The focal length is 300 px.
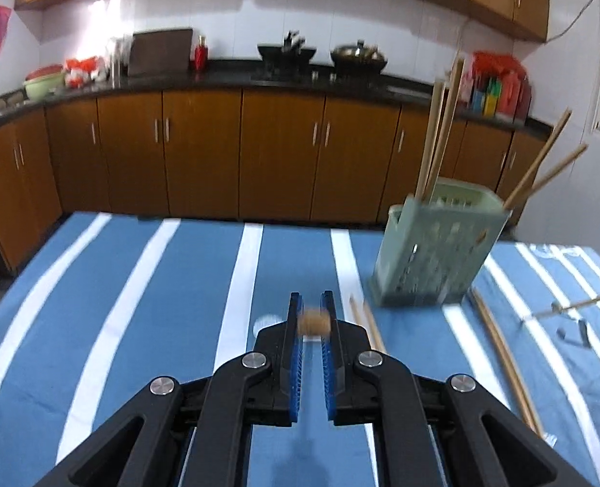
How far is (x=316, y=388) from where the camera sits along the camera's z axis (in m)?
0.250

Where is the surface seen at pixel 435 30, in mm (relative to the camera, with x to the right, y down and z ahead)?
(920, -1449, 1504)

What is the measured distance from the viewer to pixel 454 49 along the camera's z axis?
158.2cm

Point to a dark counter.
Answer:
(236, 77)

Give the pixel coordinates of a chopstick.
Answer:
[313, 322]

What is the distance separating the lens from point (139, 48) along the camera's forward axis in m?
1.374

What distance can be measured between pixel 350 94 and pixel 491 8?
118.9cm

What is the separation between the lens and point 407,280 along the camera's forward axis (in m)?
0.320

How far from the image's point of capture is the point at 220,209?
1.538 meters

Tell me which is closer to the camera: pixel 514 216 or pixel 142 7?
pixel 142 7

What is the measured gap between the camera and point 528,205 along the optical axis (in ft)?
5.542

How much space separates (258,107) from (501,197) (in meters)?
1.621

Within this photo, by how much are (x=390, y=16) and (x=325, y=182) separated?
1234 mm

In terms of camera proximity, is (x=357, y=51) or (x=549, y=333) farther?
(x=357, y=51)

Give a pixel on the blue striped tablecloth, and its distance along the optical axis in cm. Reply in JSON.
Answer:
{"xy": [129, 290], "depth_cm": 31.6}

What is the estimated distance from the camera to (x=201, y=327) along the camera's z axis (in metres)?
0.293

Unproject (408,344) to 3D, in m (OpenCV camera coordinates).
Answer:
(0.117, 0.112, 0.298)

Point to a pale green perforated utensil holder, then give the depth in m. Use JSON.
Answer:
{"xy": [439, 246], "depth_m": 0.292}

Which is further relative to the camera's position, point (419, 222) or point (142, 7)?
point (142, 7)

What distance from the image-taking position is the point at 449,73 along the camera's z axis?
5.528ft

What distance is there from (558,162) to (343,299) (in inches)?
79.45
